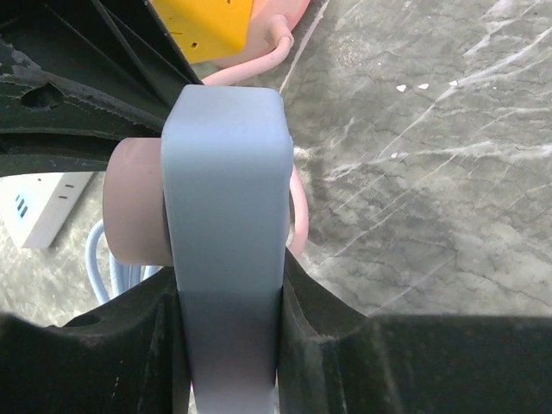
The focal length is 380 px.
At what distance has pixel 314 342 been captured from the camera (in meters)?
0.05

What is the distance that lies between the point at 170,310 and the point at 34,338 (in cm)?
5.6

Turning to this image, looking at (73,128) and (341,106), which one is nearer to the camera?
(73,128)

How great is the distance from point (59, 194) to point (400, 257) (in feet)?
0.95

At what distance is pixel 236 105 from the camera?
0.09 metres

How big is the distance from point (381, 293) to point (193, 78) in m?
0.13

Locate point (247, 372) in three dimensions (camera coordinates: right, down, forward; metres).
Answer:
(-0.009, 0.049, 0.111)

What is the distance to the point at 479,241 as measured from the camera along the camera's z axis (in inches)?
6.75

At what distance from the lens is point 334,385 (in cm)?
5.0

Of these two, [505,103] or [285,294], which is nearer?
[285,294]

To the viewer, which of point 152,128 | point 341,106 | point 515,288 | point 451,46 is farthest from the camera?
point 341,106

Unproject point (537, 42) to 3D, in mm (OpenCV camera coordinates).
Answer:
(114, -72, 170)

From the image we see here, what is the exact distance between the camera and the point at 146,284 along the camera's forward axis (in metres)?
0.10

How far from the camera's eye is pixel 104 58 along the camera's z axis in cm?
11.1

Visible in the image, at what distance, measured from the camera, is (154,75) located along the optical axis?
12.5 cm

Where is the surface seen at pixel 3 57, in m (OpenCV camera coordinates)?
(-0.056, -0.031, 0.073)

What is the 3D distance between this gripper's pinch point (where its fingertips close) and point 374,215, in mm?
83

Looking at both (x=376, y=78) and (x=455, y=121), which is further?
(x=376, y=78)

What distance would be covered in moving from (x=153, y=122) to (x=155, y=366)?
7.3 centimetres

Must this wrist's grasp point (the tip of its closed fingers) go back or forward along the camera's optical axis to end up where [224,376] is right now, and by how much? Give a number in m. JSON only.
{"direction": "back", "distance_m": 0.037}

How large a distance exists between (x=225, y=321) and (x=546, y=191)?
0.476 feet

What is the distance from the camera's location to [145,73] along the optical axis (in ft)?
0.38

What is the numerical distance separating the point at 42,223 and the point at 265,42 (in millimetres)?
258

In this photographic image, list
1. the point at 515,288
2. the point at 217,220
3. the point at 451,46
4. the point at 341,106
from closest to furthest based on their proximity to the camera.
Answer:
1. the point at 217,220
2. the point at 515,288
3. the point at 451,46
4. the point at 341,106

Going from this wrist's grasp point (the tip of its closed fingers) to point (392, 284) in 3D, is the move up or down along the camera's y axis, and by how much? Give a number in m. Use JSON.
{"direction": "down", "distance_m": 0.020}

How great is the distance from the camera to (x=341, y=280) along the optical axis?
7.89 inches

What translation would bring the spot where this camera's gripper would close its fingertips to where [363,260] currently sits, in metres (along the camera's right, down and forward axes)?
(0.060, 0.009, 0.048)
